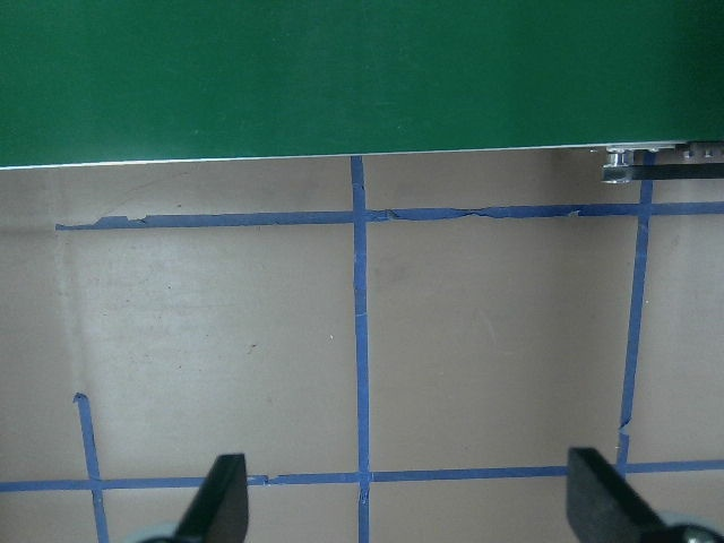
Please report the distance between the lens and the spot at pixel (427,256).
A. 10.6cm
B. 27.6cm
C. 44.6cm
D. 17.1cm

C.

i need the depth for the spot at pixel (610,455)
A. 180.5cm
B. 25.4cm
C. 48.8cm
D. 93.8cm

C.

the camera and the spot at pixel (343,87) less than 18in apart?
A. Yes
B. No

A.

